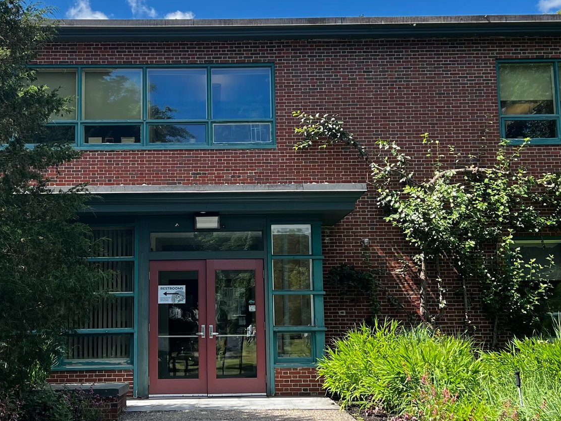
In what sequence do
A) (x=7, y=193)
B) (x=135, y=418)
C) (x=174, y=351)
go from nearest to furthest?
(x=7, y=193) → (x=135, y=418) → (x=174, y=351)

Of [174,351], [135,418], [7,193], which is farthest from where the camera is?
[174,351]

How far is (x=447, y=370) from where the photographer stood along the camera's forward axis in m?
9.24

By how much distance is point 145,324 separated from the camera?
12061 mm

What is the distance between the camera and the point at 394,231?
43.6 feet

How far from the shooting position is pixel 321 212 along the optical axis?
12215mm

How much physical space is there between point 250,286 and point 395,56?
4983 mm

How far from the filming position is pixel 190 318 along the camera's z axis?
40.0 ft

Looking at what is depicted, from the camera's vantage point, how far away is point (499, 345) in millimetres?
13253

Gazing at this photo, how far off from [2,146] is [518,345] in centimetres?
744

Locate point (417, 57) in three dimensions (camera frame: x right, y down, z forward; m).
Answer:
(2.50, -2.79, 13.66)

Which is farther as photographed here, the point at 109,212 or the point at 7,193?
the point at 109,212

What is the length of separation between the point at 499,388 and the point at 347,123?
6.29 metres

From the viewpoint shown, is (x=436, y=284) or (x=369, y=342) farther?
(x=436, y=284)

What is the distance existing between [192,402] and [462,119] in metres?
6.90

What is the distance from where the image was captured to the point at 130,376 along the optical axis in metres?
12.0

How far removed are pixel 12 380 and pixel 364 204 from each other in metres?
7.54

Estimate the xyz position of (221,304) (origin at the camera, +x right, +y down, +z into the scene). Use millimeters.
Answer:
(-978, 1548, 12252)

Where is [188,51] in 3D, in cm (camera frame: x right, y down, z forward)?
(-167, -287, 1330)

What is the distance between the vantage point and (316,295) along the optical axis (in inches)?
487

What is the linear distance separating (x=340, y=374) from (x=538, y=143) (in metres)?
5.93

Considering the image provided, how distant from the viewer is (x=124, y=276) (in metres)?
12.2

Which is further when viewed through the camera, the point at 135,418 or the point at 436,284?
the point at 436,284
